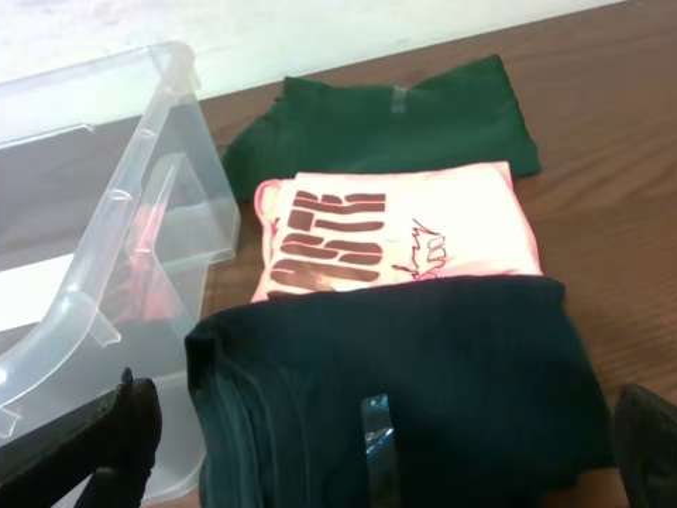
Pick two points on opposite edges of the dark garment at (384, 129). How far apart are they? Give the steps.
True span: about 26.9 cm
Opposite edges: (230, 146), (521, 114)
Apparent span = sqrt((521 - 230)^2 + (146 - 114)^2) = 293 px
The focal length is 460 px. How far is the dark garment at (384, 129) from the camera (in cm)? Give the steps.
Distance from the camera = focal length * true span / apparent span = 460 * 26.9 / 293 = 42.2 cm
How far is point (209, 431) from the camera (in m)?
0.204
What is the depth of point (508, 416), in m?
0.193
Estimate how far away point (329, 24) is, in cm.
54.4
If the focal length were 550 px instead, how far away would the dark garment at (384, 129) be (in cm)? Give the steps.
Distance from the camera = focal length * true span / apparent span = 550 * 26.9 / 293 = 50.5 cm
